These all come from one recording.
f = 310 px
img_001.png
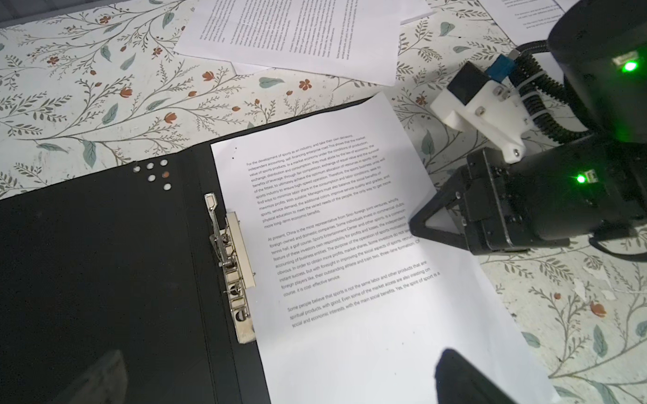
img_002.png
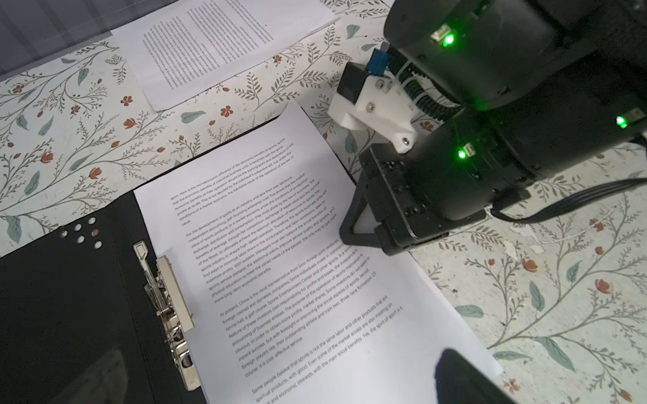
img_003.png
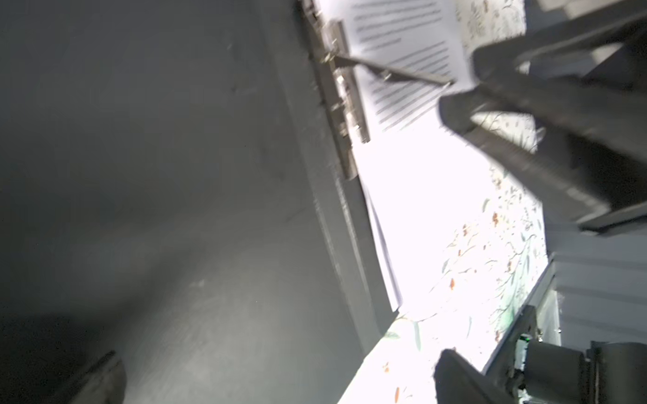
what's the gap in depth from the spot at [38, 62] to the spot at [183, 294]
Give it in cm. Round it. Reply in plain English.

Roughly 4 centimetres farther from the camera.

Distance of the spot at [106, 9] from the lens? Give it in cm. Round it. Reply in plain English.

Maybe 9 centimetres.

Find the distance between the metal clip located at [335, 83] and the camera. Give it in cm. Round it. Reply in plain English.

The camera is 19 centimetres from the metal clip located at [335, 83].

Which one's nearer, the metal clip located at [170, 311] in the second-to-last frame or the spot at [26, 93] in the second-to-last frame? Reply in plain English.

I'd say the metal clip located at [170, 311] in the second-to-last frame.

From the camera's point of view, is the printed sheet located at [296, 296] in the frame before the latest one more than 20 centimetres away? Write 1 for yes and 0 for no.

1

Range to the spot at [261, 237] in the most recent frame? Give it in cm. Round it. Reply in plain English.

Roughly 14 centimetres.

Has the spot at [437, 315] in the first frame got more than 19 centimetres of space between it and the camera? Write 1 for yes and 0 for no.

1

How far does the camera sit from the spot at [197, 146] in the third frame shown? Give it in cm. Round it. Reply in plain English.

I'd estimate 12 centimetres.

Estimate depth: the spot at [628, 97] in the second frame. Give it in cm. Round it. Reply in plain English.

Close to 15 centimetres.

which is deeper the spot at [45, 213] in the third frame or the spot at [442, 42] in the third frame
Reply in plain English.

The spot at [442, 42] in the third frame is the more distant one.

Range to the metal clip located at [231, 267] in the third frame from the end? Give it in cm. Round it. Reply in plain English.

29 centimetres or so.

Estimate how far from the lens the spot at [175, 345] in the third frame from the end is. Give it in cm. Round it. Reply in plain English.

Depth: 26 centimetres.

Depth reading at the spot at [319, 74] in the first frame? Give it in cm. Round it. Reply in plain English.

Around 40 centimetres.

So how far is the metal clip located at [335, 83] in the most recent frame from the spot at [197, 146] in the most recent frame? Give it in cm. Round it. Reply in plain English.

It's about 10 centimetres.

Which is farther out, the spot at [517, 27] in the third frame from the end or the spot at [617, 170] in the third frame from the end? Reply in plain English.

That would be the spot at [517, 27] in the third frame from the end.

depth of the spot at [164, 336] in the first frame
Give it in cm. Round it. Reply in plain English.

It's 26 centimetres away.

